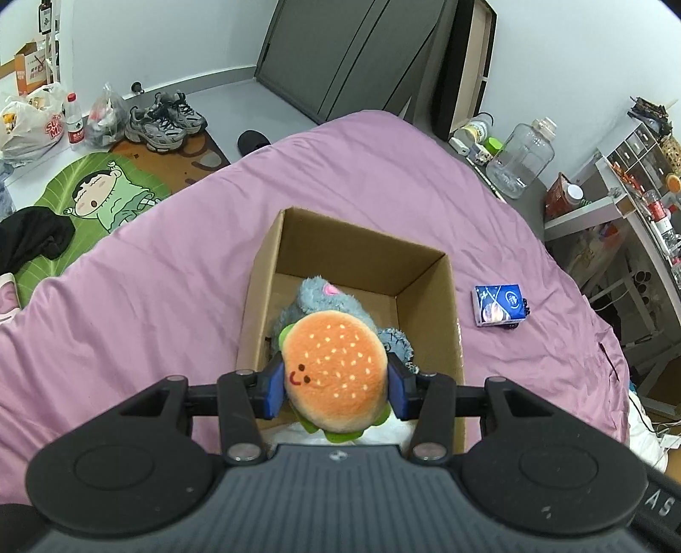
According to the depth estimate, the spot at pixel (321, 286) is 245 millimeters from the camera.
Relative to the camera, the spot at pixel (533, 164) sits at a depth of 626 millimeters.
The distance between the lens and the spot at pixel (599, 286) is 808 millimeters.
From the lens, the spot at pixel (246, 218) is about 335 millimeters away.
